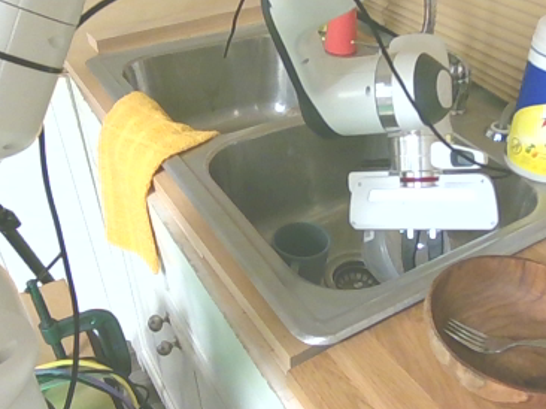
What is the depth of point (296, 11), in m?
0.537
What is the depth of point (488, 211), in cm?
73.8
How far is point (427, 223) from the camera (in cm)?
76.8
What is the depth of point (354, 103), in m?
0.676
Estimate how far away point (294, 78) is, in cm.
65.7
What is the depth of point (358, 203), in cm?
80.1
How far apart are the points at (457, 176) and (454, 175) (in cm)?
0.4
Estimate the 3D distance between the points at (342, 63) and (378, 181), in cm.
17.4
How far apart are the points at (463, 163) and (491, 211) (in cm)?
7.1
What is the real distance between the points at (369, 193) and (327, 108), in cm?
15.8
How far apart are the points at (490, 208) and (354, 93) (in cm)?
23.0
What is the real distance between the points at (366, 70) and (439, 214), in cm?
21.7
